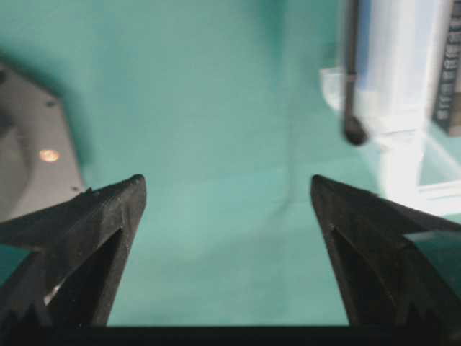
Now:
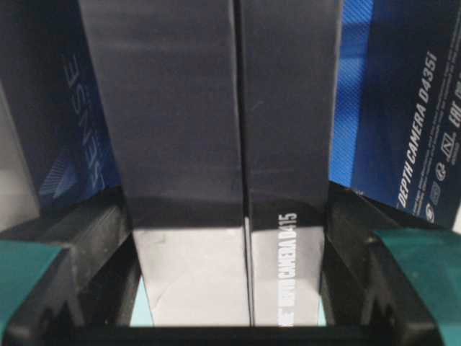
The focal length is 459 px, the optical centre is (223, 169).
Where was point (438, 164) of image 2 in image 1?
out of view
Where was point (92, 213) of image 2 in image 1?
on the gripper
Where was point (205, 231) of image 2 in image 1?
out of view
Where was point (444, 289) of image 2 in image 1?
on the gripper
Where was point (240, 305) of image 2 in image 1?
out of view
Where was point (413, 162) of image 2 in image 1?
out of view
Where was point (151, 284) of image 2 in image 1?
out of view
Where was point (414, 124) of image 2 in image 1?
out of view
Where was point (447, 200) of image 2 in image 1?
out of view
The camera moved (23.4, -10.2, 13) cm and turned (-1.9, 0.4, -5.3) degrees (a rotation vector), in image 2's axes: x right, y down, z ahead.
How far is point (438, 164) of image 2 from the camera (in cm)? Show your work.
Same point in image 1: out of view, so can't triangulate
Depth by eye ≈ 12.9 cm
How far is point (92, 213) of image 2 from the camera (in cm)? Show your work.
Same point in image 1: it moves with the camera, so can't triangulate
Depth by eye ≈ 12.4 cm
